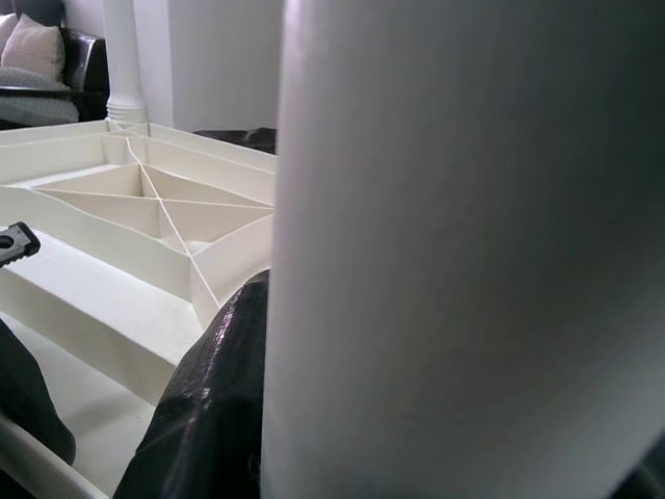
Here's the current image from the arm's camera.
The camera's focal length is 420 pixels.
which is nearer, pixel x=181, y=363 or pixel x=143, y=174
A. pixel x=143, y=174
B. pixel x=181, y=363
B. pixel x=181, y=363
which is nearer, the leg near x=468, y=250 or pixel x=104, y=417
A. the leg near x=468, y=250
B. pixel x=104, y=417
A. the leg near x=468, y=250
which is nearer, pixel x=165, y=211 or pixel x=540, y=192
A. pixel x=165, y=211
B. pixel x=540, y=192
B. pixel x=540, y=192
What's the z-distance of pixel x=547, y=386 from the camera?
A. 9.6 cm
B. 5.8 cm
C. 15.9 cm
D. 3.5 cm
B. 5.8 cm
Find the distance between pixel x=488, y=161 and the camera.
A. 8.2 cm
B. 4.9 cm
B. 4.9 cm
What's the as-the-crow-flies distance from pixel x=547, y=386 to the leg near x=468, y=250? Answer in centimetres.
2.4 cm.
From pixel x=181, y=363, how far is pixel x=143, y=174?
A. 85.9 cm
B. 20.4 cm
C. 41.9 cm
C. 41.9 cm
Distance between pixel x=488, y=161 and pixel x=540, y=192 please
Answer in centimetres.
0.7 cm.
